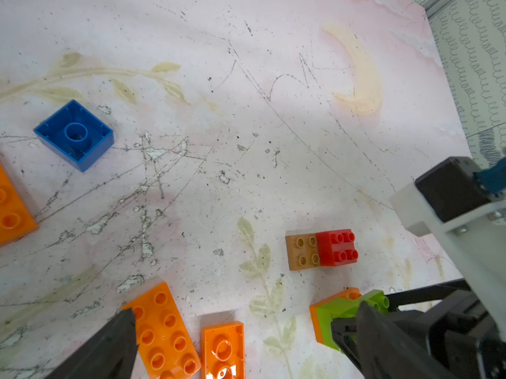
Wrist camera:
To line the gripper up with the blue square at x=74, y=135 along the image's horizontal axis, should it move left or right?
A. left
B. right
A
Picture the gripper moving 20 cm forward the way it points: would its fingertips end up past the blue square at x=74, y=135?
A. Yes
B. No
A
